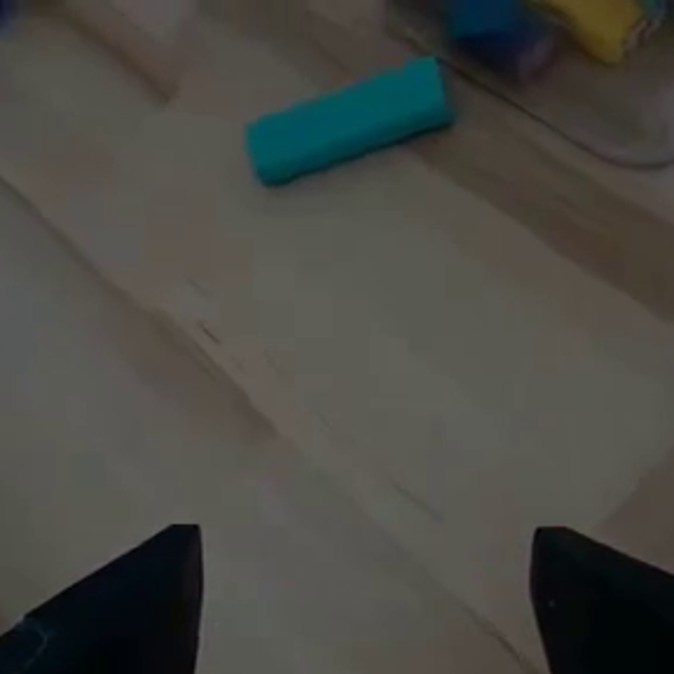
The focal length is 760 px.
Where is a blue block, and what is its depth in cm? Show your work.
Position in the image: (354, 120)
Edges: (249, 156), (443, 88)
Apparent size = sqrt((443 - 249)**2 + (156 - 88)**2) = 206 px
Real size ~ 7.5 cm
Distance = focal length * real size / apparent size = 760 * 7.5 / 206 = 27.7 cm
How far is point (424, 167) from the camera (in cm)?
28.2
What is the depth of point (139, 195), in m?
0.320
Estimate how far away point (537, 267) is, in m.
0.260
